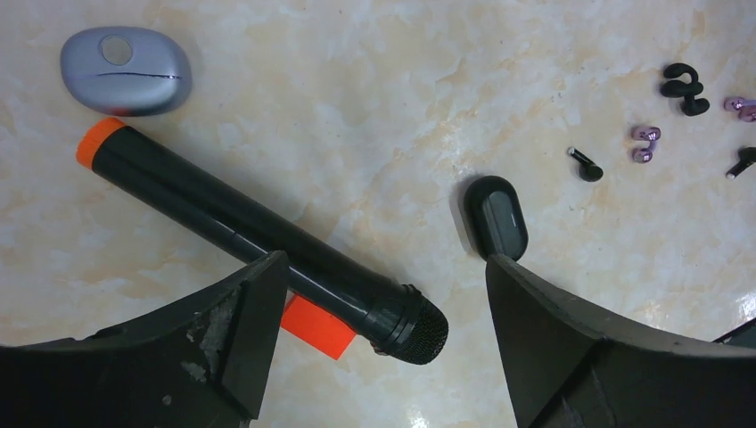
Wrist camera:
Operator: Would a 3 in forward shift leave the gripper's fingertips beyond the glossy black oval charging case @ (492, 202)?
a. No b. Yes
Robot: a.
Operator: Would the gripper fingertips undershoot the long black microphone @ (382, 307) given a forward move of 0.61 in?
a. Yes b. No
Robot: a.
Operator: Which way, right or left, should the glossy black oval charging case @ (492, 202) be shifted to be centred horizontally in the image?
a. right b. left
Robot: b.
